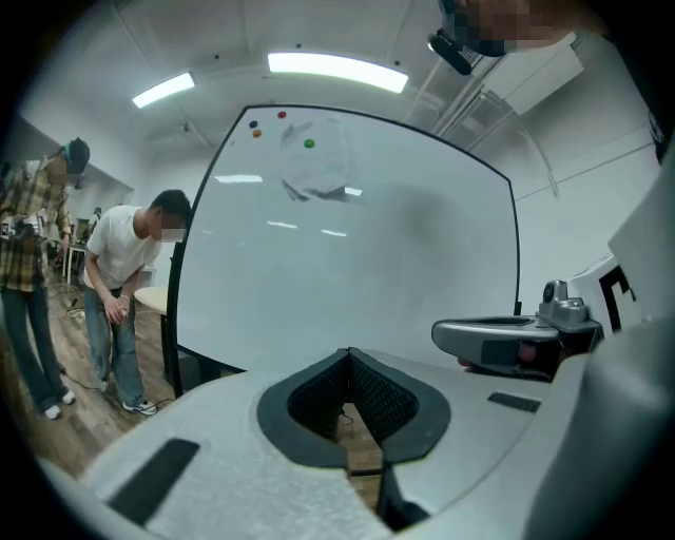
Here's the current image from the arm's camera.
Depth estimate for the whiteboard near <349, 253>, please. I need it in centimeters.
39.8
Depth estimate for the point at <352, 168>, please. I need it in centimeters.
41.4
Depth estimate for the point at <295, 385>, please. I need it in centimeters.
6.0
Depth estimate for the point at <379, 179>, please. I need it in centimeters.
41.9
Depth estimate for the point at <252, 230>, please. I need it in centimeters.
38.0
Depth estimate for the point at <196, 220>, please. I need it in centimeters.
36.5
